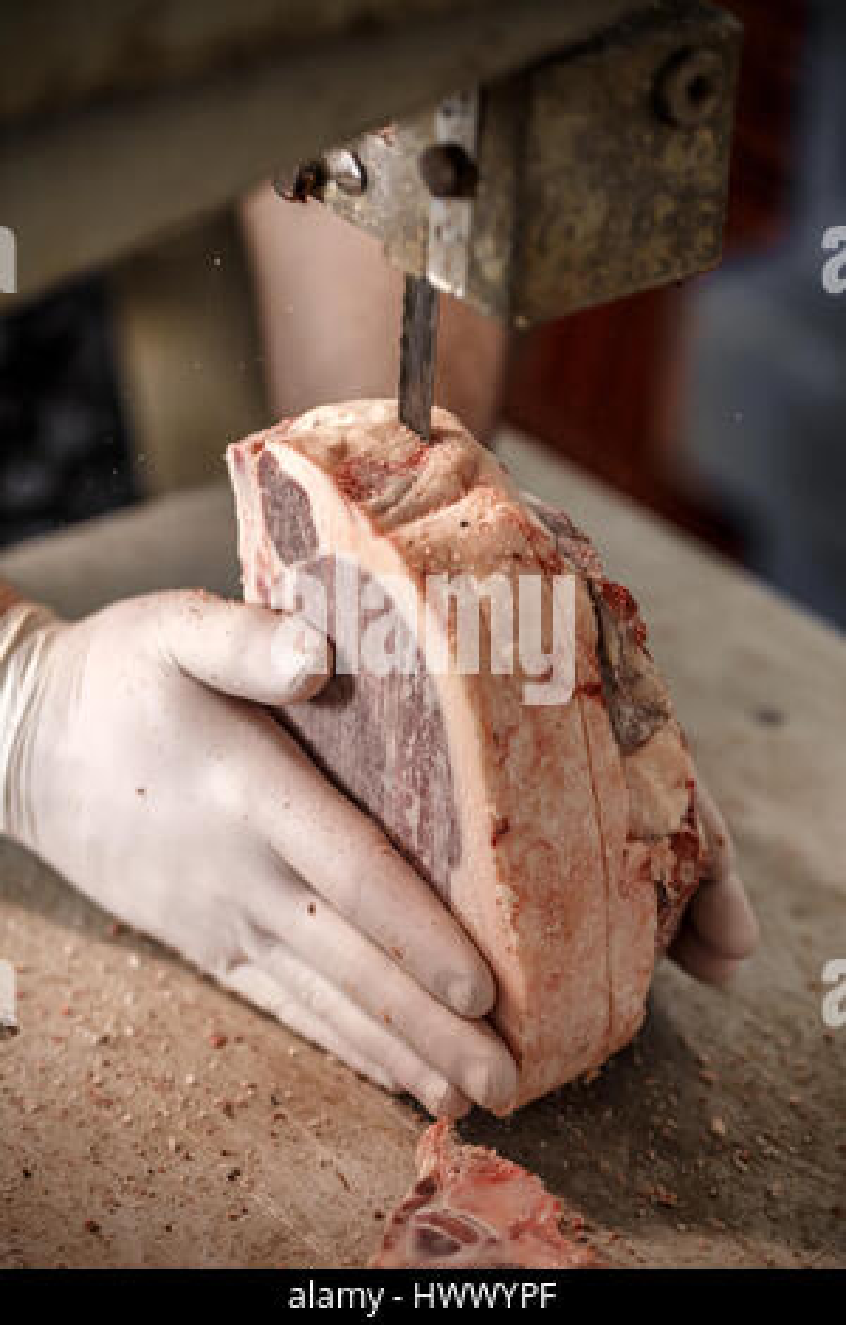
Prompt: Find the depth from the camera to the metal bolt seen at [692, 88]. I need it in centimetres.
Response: 71.1

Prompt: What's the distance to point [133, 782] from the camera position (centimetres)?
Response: 95.9

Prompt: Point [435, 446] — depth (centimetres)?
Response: 86.0

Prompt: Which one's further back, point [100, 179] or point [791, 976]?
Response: point [791, 976]

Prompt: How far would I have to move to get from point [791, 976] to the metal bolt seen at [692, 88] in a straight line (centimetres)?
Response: 43.9

